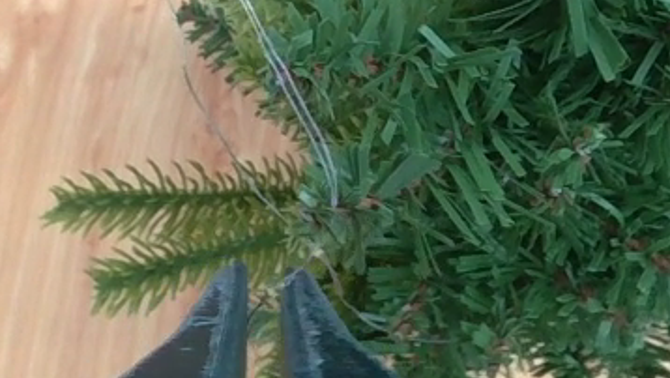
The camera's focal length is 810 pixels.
(1) Along the viewing direction, how far away is the spot at [562, 124]?
A: 153 millimeters
B: 82 millimeters
C: 44 millimeters
D: 24 millimeters
Solution: A
(2) Say which is nearer to the lens: the spot at [113, 30] or the spot at [500, 272].
A: the spot at [500, 272]
B: the spot at [113, 30]
Solution: A
(3) Judging from the image, how far is the spot at [113, 30] from the spot at [500, 272]?
A: 464 millimeters
B: 809 millimeters
C: 1412 millimeters
Solution: A
